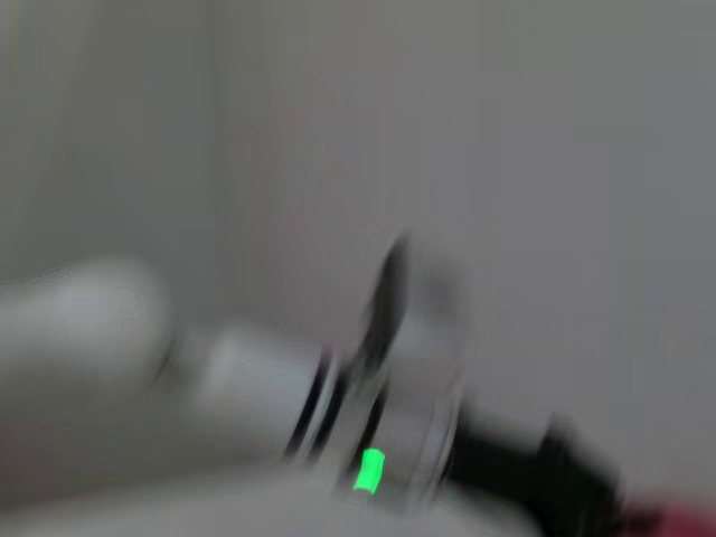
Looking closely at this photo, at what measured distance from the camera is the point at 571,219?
637mm

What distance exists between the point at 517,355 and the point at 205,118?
808 millimetres

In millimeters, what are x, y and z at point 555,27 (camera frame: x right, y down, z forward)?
(175, -224, 629)

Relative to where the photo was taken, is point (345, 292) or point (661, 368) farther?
point (345, 292)

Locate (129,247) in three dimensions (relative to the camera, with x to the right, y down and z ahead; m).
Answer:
(-0.436, -0.041, 1.256)

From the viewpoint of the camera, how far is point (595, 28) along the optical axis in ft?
1.95

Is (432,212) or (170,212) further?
(170,212)

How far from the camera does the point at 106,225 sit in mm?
1218

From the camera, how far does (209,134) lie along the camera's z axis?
1276mm

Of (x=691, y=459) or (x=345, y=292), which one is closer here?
(x=691, y=459)

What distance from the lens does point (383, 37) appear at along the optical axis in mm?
839

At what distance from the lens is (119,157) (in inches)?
47.10

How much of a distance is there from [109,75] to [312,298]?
1.662 feet

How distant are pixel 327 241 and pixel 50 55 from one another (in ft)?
1.74

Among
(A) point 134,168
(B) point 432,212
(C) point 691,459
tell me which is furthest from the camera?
(A) point 134,168

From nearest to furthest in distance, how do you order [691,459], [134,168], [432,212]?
[691,459], [432,212], [134,168]

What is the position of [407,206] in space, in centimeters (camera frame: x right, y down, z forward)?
(5.3, -8.0, 84.4)

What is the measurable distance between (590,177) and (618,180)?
3.0 cm

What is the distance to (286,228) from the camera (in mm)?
1163

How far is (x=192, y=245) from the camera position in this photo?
1.35 metres

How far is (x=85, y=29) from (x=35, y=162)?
0.23 m

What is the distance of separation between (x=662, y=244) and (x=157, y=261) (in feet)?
3.17

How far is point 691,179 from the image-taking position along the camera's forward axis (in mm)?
544
